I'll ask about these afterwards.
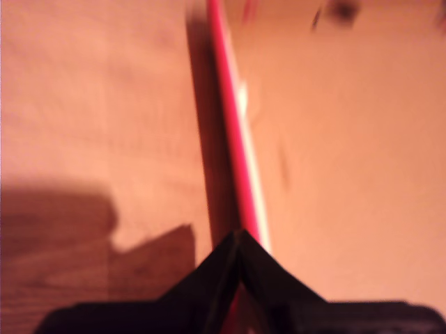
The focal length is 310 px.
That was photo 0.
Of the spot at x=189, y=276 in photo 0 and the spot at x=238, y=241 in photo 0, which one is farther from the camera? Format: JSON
{"estimate": "spot at x=238, y=241 in photo 0"}
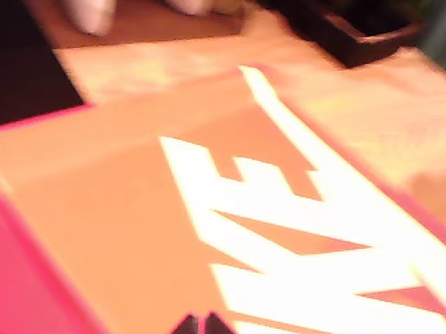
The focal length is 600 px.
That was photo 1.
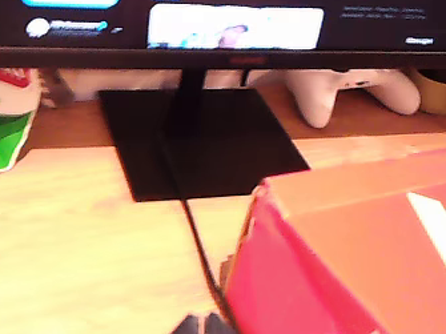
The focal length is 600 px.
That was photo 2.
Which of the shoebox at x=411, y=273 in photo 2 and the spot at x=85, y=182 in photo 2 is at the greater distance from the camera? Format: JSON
{"estimate": "spot at x=85, y=182 in photo 2"}
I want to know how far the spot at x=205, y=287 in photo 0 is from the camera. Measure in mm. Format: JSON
{"estimate_mm": 86}
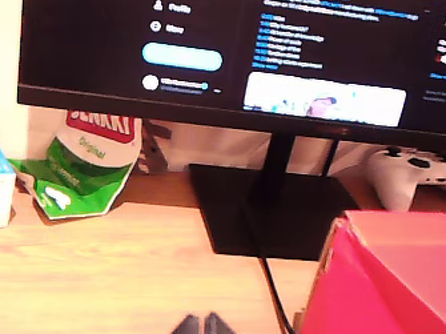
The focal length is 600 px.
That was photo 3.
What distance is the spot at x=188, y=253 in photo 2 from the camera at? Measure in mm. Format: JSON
{"estimate_mm": 526}
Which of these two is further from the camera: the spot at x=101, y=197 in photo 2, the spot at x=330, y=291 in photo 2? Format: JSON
{"estimate": "spot at x=101, y=197 in photo 2"}
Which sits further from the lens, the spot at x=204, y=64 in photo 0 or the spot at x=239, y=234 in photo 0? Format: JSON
{"estimate": "spot at x=204, y=64 in photo 0"}
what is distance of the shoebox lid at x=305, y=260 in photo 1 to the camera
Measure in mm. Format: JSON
{"estimate_mm": 305}
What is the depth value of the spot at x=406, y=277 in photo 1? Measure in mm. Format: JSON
{"estimate_mm": 320}
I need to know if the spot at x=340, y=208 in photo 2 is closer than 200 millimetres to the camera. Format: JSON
{"estimate": false}
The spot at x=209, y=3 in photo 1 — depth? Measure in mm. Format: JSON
{"estimate_mm": 666}
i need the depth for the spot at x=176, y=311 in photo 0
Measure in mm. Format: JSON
{"estimate_mm": 56}
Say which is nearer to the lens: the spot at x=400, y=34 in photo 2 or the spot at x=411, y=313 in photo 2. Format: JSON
{"estimate": "spot at x=411, y=313 in photo 2"}
